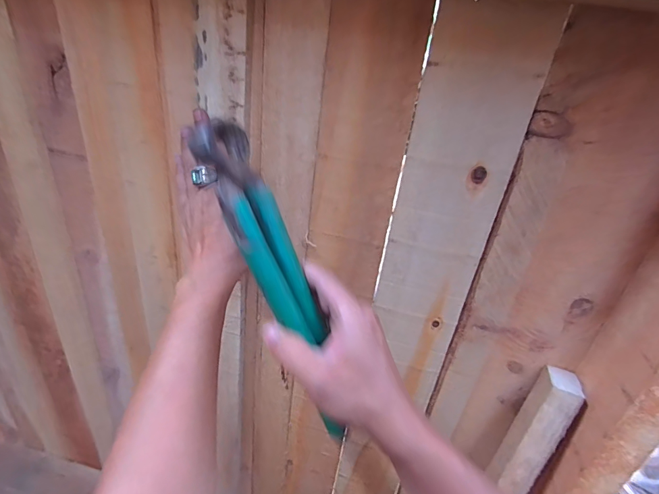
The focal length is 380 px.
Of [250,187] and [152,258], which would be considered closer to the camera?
[250,187]

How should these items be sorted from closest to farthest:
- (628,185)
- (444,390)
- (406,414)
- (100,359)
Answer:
(406,414) < (628,185) < (444,390) < (100,359)

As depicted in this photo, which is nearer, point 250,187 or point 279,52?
point 250,187

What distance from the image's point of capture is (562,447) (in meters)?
0.423

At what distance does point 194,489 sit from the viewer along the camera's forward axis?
26.0cm

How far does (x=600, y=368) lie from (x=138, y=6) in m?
0.575

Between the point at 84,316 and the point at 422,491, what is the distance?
0.568 metres

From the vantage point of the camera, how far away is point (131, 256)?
0.524m

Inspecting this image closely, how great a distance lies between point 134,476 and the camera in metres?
0.245

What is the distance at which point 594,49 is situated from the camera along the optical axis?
29.3 cm

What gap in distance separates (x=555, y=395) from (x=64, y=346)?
28.70 inches

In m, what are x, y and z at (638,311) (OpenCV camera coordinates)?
(0.279, 0.058, 0.347)

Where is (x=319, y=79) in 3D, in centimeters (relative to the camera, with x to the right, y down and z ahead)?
(-1.0, -15.3, 35.3)

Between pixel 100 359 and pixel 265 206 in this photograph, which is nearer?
pixel 265 206

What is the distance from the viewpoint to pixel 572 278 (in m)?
0.385

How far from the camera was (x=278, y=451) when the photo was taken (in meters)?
0.654

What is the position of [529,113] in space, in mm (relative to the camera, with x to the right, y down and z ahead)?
(172, -115, 331)

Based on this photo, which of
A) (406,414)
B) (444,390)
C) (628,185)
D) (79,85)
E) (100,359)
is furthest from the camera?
(100,359)

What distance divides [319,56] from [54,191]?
1.325ft

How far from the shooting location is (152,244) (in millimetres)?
507

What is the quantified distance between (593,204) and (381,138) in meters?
0.202

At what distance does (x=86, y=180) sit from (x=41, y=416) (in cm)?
62.1

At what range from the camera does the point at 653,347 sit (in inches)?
12.60
